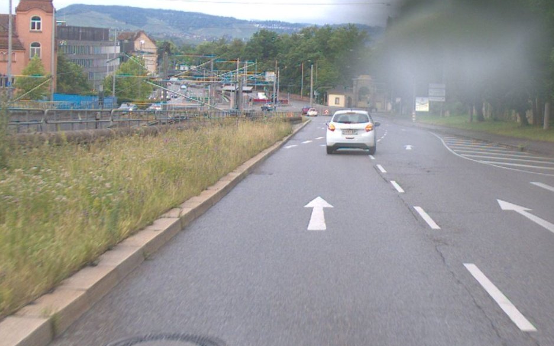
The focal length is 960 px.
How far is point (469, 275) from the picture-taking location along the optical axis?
865 centimetres

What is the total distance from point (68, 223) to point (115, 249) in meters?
0.49

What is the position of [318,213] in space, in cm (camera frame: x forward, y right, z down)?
(1389, 61, 56)

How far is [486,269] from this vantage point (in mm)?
9122

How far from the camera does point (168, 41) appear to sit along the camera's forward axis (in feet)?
239

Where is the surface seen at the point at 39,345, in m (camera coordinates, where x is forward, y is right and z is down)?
(6.04, -1.43, 1.00)

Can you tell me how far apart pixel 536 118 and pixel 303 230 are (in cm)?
5413

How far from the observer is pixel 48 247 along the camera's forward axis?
7.92 metres

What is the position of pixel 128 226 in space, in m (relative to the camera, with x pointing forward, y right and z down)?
(10.12, -1.53, 0.52)

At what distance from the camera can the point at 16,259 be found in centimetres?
719

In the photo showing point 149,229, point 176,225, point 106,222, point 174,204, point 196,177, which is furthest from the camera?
point 196,177

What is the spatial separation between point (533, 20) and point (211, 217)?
38431mm

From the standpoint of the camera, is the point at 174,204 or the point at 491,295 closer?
the point at 491,295

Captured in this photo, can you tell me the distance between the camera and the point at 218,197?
51.6ft

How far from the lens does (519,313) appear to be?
23.1 feet

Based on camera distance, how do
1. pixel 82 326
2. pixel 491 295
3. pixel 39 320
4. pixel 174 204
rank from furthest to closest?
pixel 174 204 > pixel 491 295 > pixel 82 326 > pixel 39 320

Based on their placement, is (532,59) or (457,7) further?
(457,7)

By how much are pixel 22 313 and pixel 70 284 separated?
1.05 meters

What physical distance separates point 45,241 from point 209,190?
319 inches

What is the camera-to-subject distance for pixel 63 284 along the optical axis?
7461 millimetres

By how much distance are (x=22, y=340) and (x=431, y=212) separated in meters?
9.23

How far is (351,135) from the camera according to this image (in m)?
31.8

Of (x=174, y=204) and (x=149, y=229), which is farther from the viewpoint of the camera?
(x=174, y=204)
